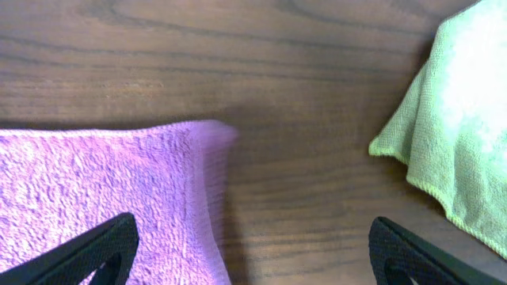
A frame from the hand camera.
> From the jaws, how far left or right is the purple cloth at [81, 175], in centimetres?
10.3 centimetres to the left
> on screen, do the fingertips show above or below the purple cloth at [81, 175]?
Below
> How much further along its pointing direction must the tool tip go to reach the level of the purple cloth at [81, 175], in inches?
Approximately 2.4 inches
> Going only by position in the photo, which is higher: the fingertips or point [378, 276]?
The fingertips
